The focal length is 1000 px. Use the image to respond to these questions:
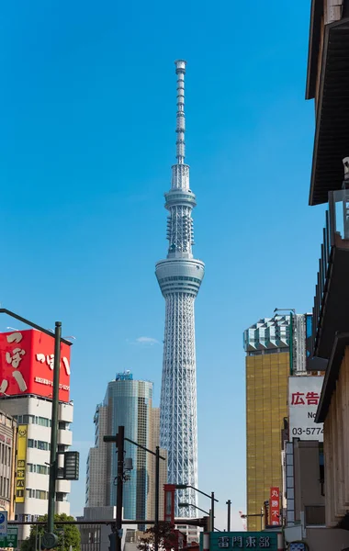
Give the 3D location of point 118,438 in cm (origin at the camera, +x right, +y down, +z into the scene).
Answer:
(-233, 683, 4203)

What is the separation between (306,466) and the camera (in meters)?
51.6

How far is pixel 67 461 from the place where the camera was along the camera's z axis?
28328 mm

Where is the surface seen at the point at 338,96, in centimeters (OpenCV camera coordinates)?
(406, -443, 2488)

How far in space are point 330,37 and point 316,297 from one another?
10009mm

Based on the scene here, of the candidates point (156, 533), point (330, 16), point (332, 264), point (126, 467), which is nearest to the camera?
point (332, 264)

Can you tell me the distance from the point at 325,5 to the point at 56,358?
15.5 meters

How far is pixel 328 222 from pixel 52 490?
1130 cm

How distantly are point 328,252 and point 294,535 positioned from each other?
85.1 feet

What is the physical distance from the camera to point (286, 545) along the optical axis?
1831 inches

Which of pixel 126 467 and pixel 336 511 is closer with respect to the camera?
pixel 336 511

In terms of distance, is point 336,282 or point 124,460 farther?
point 124,460

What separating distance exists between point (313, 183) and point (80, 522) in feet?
103

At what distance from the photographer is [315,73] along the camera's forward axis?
40438mm

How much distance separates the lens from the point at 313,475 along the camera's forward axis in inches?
2020

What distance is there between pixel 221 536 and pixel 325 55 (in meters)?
31.0

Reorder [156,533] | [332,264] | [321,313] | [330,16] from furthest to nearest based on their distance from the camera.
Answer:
[156,533] > [330,16] > [321,313] > [332,264]

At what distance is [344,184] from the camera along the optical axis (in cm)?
2069

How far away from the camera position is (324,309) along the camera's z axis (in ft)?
79.6

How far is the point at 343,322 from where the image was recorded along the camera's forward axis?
2591 centimetres

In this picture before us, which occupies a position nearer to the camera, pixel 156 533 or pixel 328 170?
pixel 328 170

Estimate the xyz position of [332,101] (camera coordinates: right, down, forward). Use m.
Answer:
(3.99, -4.38, 25.25)

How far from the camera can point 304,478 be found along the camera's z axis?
5100 cm
